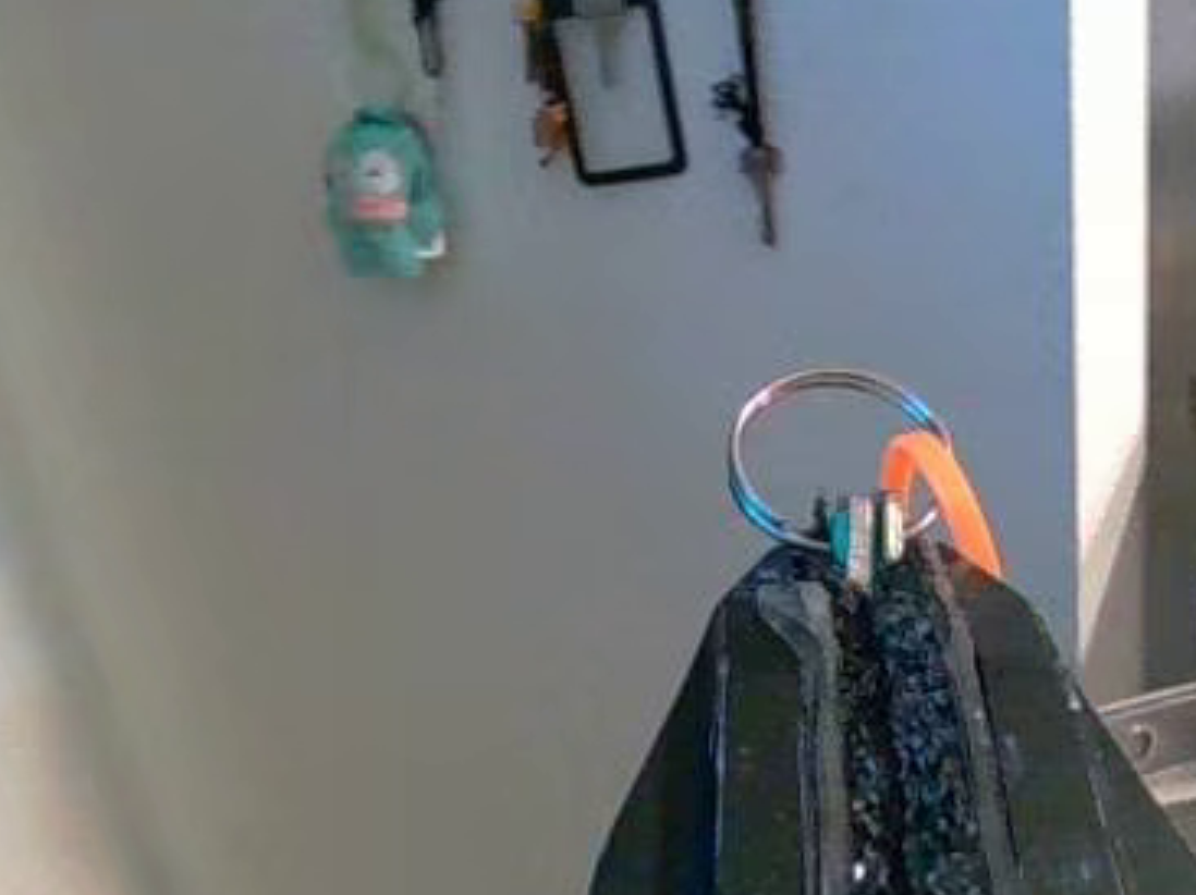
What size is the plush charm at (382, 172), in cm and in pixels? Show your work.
Real size: about 9.4 cm
Edge pixels: (378, 111), (389, 271)
Apparent size = sqrt((389 - 378)^2 + (271 - 111)^2) = 160 px
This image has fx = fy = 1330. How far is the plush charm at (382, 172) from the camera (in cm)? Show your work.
Distance from the camera = focal length * real size / apparent size = 1330 * 9.4 / 160 = 78.1 cm
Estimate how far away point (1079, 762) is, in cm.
7.7
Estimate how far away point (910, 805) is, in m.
0.07
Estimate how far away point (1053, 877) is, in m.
0.07
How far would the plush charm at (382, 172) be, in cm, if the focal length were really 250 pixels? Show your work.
Distance from the camera = focal length * real size / apparent size = 250 * 9.4 / 160 = 14.7 cm
